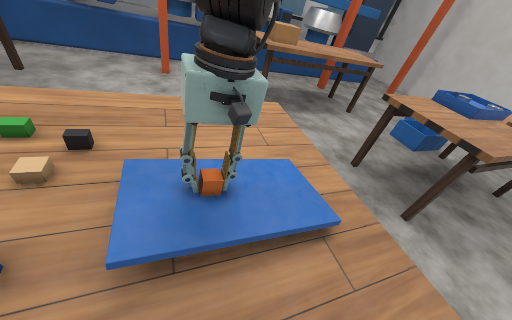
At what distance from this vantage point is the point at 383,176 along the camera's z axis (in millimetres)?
2185

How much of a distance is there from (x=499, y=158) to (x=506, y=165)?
0.47m

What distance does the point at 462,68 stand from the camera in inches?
167.58

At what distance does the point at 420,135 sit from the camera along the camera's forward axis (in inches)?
106.52

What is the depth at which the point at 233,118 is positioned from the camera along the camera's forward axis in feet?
0.93

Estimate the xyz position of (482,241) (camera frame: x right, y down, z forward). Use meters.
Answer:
(1.915, 0.689, 1.761)

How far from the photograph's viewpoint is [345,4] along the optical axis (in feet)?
13.70

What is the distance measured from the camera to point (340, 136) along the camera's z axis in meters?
2.67

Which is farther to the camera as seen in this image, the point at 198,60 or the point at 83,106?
the point at 83,106

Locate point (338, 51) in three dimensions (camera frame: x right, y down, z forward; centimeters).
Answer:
(116.1, -152.7, 293.0)

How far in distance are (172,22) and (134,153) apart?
133.33 inches

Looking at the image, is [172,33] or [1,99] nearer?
[1,99]

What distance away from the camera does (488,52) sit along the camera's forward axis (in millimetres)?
3905

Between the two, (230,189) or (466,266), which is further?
(466,266)

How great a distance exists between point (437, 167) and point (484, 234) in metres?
0.99

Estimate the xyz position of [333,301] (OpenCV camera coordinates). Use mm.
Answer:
(147, 268, 394)

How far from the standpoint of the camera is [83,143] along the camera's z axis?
1.741 feet

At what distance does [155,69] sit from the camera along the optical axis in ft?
9.85

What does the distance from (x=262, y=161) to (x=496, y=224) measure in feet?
8.91

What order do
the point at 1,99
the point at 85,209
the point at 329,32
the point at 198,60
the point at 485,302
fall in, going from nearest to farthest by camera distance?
the point at 198,60
the point at 85,209
the point at 1,99
the point at 485,302
the point at 329,32

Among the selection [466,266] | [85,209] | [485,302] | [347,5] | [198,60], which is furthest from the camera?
[347,5]

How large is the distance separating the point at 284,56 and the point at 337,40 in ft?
3.13

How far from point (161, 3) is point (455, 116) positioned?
3225mm
